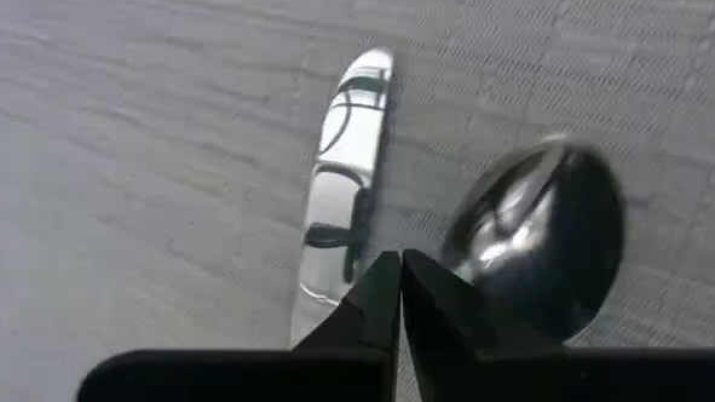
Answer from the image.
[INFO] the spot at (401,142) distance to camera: 111mm
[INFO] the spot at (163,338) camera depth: 153mm
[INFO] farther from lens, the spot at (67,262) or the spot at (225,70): The spot at (67,262)
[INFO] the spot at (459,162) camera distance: 106mm
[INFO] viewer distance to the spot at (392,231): 114mm
